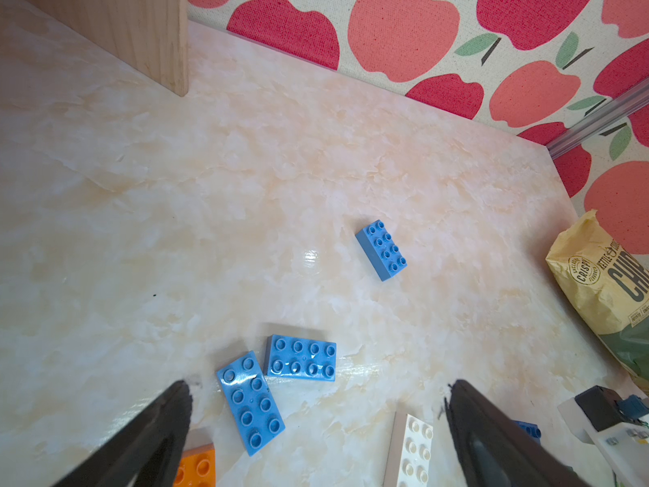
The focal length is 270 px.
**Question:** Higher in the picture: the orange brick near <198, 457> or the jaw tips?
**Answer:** the jaw tips

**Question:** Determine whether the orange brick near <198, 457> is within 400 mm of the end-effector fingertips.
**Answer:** yes

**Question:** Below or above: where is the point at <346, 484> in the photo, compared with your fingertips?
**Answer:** below

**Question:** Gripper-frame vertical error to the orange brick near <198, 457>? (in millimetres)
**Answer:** 130 mm down

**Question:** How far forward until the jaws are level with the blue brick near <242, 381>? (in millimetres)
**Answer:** 86 mm

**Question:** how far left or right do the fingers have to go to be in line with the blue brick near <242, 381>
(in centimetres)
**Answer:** 6.5 cm left

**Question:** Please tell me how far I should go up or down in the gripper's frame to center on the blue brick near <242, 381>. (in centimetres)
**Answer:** 10.8 cm down

